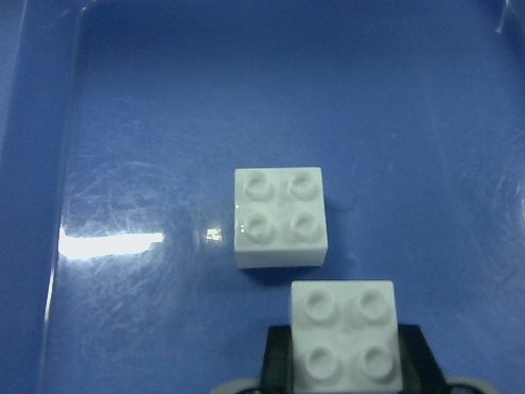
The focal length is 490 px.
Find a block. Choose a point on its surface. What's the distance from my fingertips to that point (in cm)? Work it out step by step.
Where the fingertips would meet: pixel (343, 356), depth ≈ 16.0 cm
Block: pixel (344, 321), depth ≈ 14.7 cm
Forward = object depth − fingertip depth = 14.7 − 16.0 = -1.3 cm
Right of the fingertips ≈ -0.1 cm
Down from the fingertips ≈ -1.5 cm
Straight-line distance = √(forward² + right² + down²) = √((-1.3)² + (-0.1)² + (-1.5)²) = 2.0 cm
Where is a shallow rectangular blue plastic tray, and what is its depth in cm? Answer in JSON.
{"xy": [455, 69], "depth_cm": 23.7}
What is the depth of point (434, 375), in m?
0.12
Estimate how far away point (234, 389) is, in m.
0.16
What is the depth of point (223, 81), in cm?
22.4
